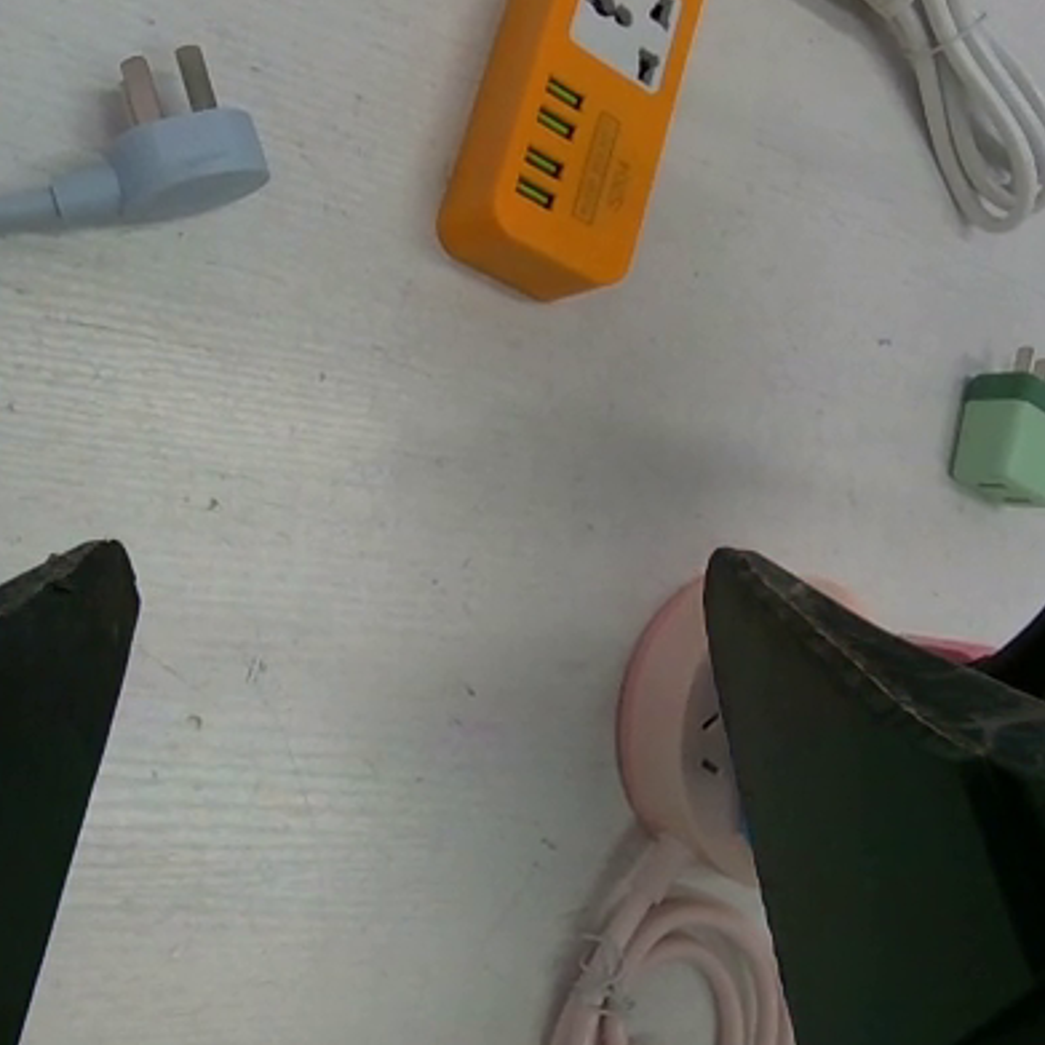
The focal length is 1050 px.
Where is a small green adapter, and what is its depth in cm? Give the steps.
Position in the image: (1016, 442)
Edges: (1004, 504), (1031, 352)
Span in the image = sqrt((1031 - 1004)^2 + (504 - 352)^2) = 154 px
Physical span ≈ 6.3 cm
Distance from the camera = focal length * physical span / span in the image = 1050 * 6.3 / 154 = 43.0 cm
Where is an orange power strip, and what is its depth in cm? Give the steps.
Position in the image: (559, 161)
Edges: (506, 14), (681, 70)
Span in the image = sqrt((681 - 506)^2 + (70 - 14)^2) = 184 px
Physical span ≈ 5.5 cm
Distance from the camera = focal length * physical span / span in the image = 1050 * 5.5 / 184 = 31.4 cm
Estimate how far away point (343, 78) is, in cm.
29.4
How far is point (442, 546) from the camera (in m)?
0.306
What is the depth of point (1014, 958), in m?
0.066
